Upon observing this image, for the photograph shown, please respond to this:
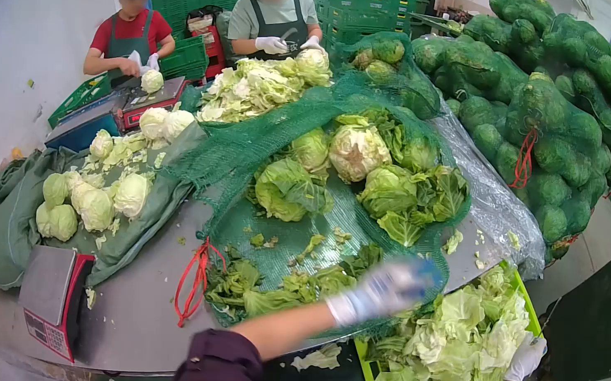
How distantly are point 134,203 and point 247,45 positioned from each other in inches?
35.49

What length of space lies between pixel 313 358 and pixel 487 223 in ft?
2.082

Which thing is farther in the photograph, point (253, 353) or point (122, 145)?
point (122, 145)

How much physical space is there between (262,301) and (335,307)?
175 millimetres

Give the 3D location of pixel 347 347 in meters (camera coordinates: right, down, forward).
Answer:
(0.096, 0.381, 0.523)

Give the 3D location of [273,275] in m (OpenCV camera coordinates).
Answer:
(-0.074, 0.194, 0.558)

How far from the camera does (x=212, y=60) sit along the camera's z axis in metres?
2.641

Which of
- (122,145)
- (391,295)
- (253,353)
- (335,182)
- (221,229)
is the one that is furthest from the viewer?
(122,145)

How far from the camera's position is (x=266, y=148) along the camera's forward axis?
2.102ft

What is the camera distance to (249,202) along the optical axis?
69.7 cm

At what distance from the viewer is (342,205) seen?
2.215 ft

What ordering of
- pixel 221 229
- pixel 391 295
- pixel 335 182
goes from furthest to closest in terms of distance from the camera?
pixel 335 182 > pixel 221 229 > pixel 391 295

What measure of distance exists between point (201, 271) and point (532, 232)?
3.229 feet

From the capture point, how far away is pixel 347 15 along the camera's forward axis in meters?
2.093

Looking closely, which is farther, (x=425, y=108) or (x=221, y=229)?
(x=425, y=108)

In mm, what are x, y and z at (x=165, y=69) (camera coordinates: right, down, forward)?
(-1220, -1049, 1774)

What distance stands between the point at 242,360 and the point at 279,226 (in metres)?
0.382

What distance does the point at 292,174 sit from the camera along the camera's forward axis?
1.911 feet

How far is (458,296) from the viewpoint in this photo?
473 millimetres

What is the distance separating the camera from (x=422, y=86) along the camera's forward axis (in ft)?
2.901

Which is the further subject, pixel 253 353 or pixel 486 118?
pixel 486 118

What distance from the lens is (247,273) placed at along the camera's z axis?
53.7 centimetres

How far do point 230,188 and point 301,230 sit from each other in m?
0.203
